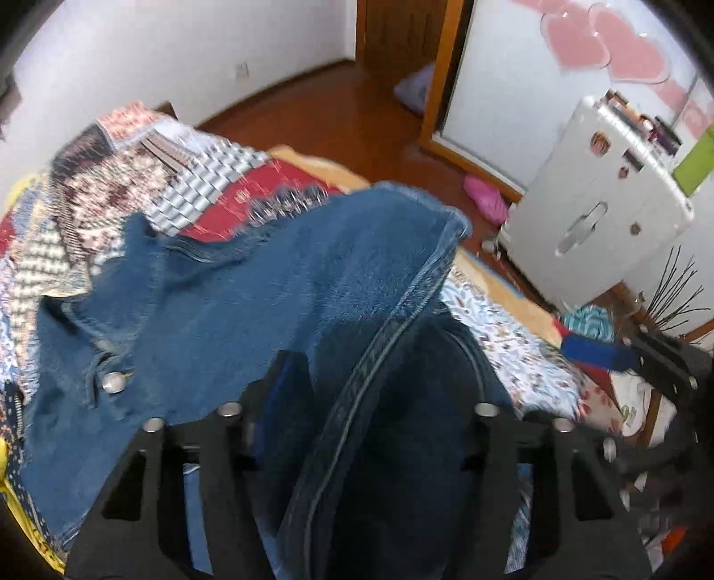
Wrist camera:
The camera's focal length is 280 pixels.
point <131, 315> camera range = 16.5 cm.
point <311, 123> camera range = 114.5 cm.
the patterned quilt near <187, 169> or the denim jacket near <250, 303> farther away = The patterned quilt.
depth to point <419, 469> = 11.6 cm.
